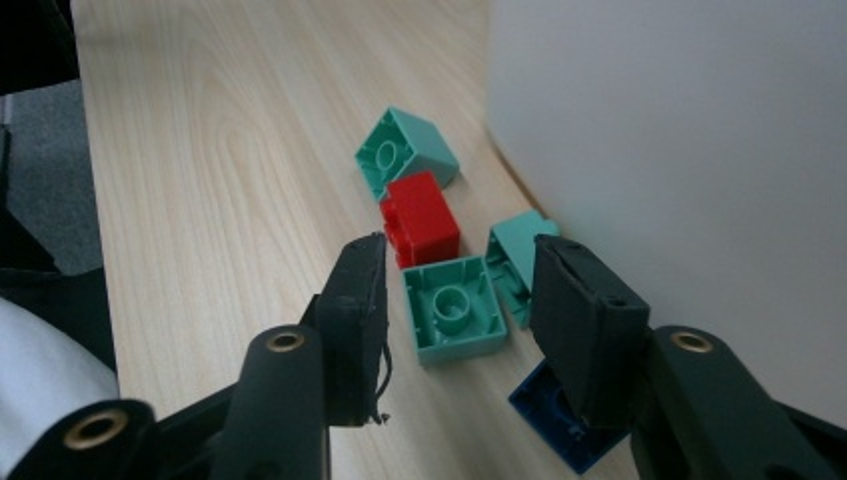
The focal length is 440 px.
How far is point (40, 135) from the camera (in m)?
1.108
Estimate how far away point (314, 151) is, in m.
0.222
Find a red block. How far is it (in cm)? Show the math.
Position in the image: (424, 219)
Edge pixels: (403, 179), (434, 261)
Size in the image = sqrt((434 - 403)**2 + (261 - 179)**2) = 88 px
True size ~ 3.4 cm
Distance = focal length * true size / size in the image = 440 * 3.4 / 88 = 17.0 cm
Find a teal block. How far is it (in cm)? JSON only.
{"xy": [454, 309], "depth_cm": 16.2}
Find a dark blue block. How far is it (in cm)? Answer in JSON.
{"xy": [546, 415], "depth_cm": 14.5}
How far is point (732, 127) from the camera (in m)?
0.087
